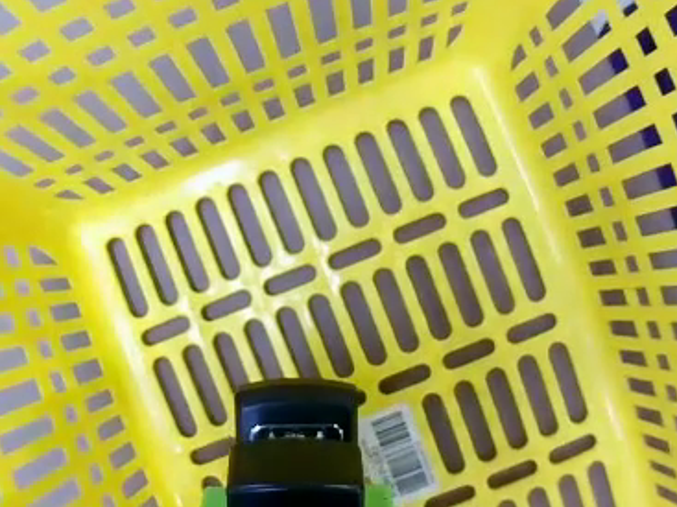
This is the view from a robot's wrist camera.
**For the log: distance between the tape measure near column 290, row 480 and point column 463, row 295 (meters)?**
0.162 meters

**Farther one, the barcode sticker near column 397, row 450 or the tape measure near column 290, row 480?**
the barcode sticker

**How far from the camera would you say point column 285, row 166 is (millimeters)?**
267 millimeters

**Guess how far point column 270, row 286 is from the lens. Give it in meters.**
0.268 meters

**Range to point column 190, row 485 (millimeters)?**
261 millimeters

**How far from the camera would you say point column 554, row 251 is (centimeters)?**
26.1 centimeters

